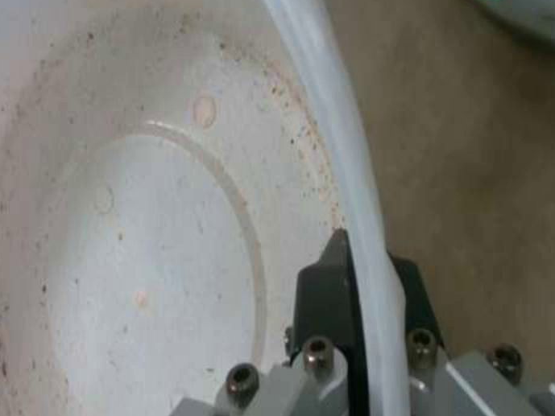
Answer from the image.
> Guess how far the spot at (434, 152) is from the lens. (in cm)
88.0 centimeters, roughly.
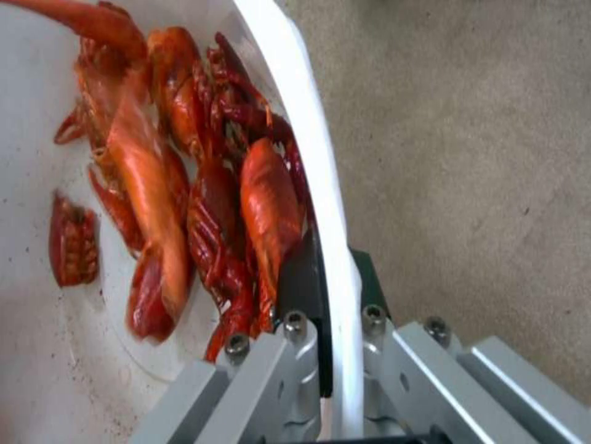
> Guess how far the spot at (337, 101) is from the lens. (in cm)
77.2 centimeters, roughly.
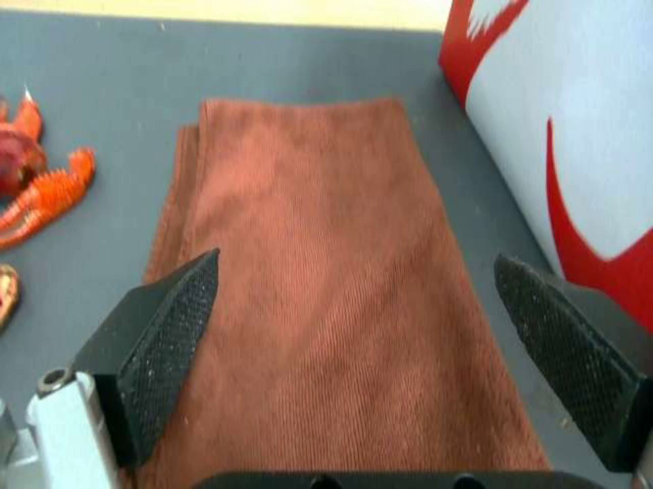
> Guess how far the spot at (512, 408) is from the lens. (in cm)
12.4 centimeters, roughly.
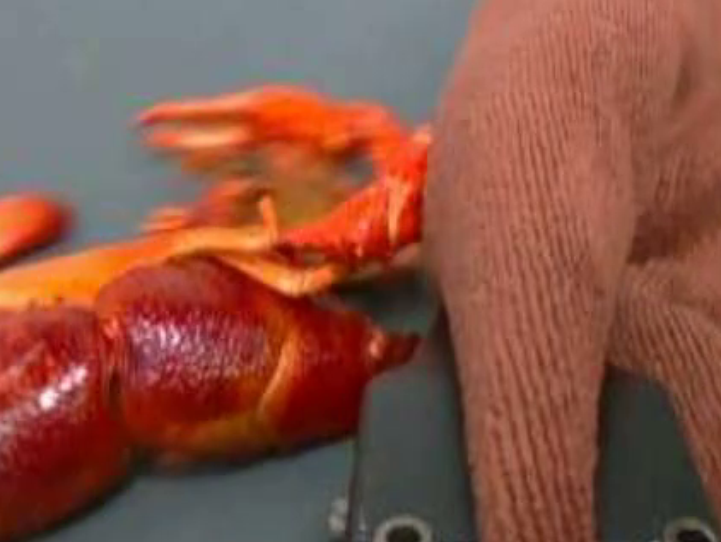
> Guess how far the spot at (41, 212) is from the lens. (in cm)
18.6 centimeters, roughly.
